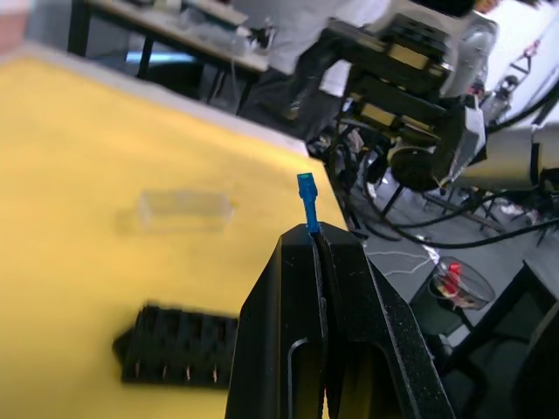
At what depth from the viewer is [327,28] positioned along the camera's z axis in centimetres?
18.6

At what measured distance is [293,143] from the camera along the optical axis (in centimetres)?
70.0

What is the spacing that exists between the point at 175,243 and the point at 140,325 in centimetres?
11.9

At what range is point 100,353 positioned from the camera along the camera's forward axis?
21.8 centimetres

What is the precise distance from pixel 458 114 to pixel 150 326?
8.68 inches

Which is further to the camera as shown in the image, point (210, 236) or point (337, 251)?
point (210, 236)

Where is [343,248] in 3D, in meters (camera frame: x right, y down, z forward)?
(0.014, 0.009, 0.076)

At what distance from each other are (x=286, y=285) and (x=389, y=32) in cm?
16.9

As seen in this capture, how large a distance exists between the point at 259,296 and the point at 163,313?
0.609 feet

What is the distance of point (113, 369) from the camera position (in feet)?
0.697

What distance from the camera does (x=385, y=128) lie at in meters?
0.210

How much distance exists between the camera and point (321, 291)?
0.067m

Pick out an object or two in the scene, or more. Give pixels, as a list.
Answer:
- clear cover [185, 206]

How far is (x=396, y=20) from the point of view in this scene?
18.6 centimetres

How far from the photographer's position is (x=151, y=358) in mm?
207

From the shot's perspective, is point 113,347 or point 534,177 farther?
point 534,177

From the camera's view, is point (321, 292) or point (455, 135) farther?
point (455, 135)

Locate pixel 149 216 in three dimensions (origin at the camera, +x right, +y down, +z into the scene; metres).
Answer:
(-0.131, 0.008, 0.346)
